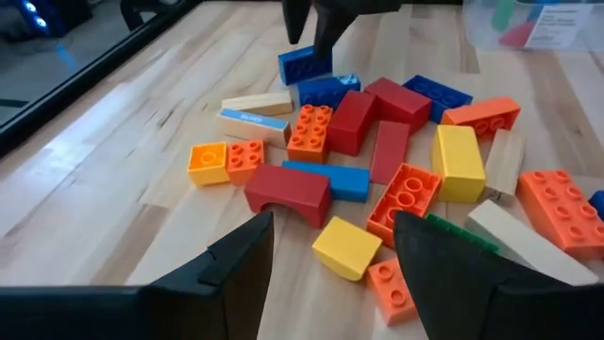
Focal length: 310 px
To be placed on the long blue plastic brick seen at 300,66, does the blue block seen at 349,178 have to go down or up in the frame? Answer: up
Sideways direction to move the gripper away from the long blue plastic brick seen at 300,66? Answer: right
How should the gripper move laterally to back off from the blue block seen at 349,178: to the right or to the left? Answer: left
